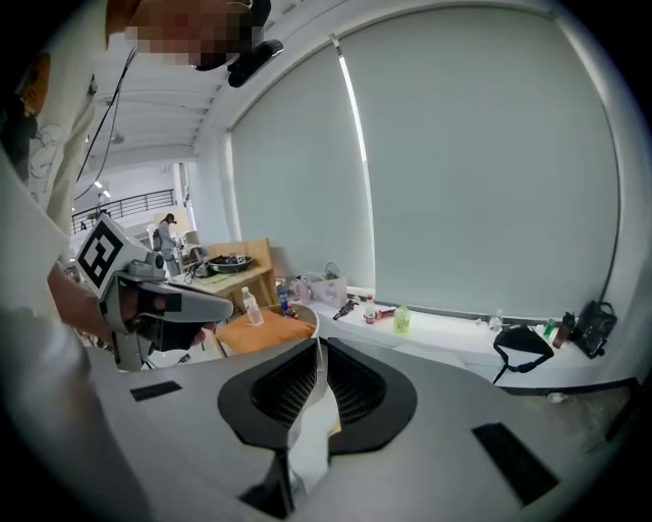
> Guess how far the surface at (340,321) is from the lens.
About 1.114 meters from the camera.
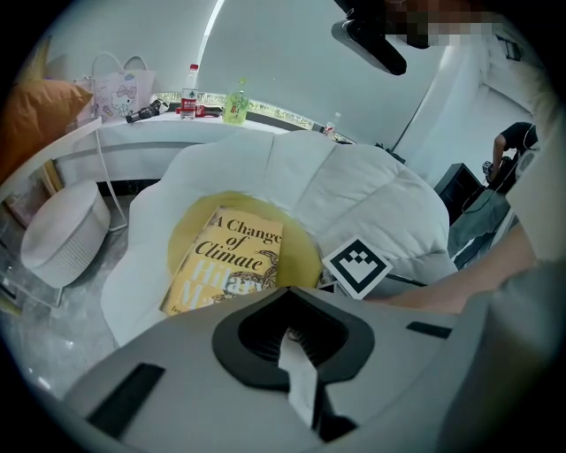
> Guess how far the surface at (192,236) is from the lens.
About 0.250 meters from the camera.
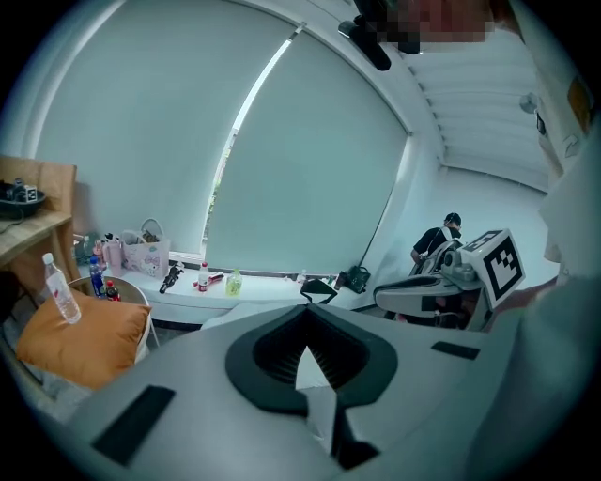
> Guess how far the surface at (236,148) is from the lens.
About 0.765 meters from the camera.
